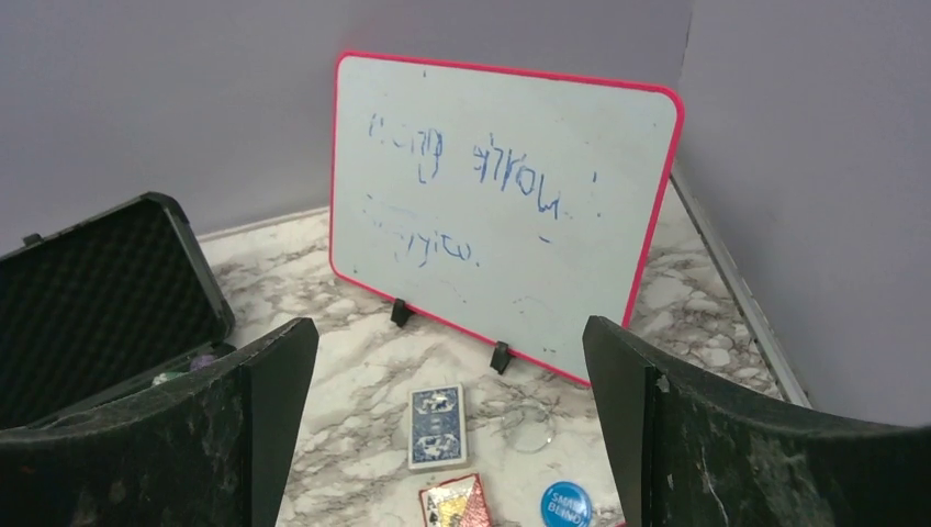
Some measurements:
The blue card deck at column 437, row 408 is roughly 6 centimeters across.
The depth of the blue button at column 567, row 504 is 48 centimeters.
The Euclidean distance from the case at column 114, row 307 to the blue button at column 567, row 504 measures 61 centimeters.
